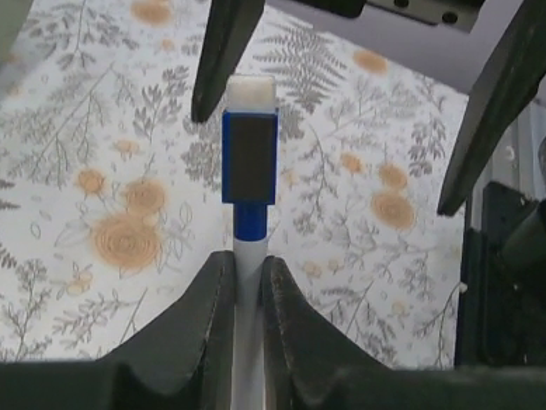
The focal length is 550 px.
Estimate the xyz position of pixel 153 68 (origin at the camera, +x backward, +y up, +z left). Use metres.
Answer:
(-0.485, 0.121, 0.106)

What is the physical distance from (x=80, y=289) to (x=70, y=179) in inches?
3.52

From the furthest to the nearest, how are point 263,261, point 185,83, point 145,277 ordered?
point 185,83
point 145,277
point 263,261

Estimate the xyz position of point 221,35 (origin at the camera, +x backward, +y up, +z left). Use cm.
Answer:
(-17.5, 5.4, 1.7)

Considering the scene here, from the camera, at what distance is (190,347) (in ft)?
0.28

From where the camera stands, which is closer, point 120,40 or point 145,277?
point 145,277

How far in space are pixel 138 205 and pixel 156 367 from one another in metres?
0.32

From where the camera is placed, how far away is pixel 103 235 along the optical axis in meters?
0.36

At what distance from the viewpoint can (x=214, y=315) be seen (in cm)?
9.9

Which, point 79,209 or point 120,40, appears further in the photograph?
point 120,40

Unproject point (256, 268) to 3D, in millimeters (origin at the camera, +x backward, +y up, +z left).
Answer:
(-146, -17, 5)

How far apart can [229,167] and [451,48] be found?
0.58 metres

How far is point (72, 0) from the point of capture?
512 millimetres

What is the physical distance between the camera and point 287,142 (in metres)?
0.47

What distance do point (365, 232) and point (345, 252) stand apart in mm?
30

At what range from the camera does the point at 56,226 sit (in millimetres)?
349

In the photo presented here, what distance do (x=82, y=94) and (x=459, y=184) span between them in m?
0.35

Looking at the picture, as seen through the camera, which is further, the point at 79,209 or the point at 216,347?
the point at 79,209

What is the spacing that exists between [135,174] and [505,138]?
0.40 metres

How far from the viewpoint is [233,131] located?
13.0cm

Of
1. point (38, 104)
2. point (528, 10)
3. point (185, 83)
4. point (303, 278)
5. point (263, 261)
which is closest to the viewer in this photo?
point (263, 261)

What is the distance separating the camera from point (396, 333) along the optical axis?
37.9 cm

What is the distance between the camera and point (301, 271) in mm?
389
